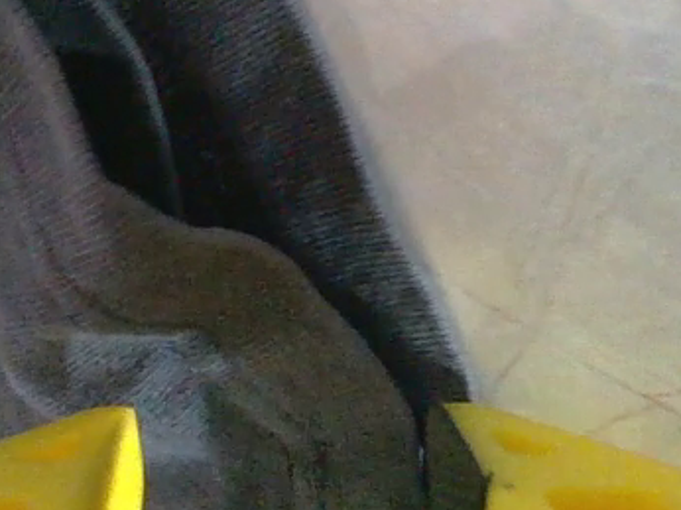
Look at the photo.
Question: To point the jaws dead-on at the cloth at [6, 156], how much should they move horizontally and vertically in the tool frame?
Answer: Left by 3.6 cm, up by 2.7 cm.

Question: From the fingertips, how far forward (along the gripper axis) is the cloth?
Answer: 2.3 cm.

